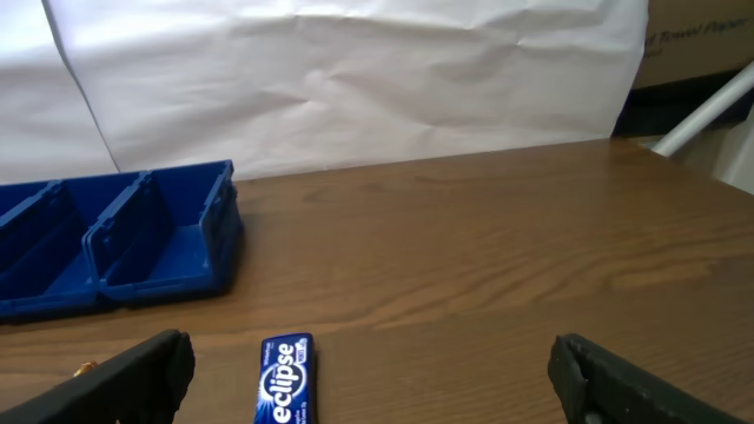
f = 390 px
As seen in this image, should the gripper go up or down to move away from the blue pack at (286, 405)?
Answer: up
Benchmarked against the blue three-compartment tray at (116, 239), is the blue pack at (286, 405) farther or closer from the viewer's standpoint?
Answer: closer
Judging by the image, which way, down or up, should the blue three-compartment tray at (116, 239) go to reach the blue pack at (286, 405)?
Answer: down
Name the horizontal direction in the image that the blue three-compartment tray at (116, 239) should be moved to align with the gripper.
Answer: right
The blue three-compartment tray at (116, 239): which way does the blue pack at (286, 405) have to move to get there, right or left?
Answer: left
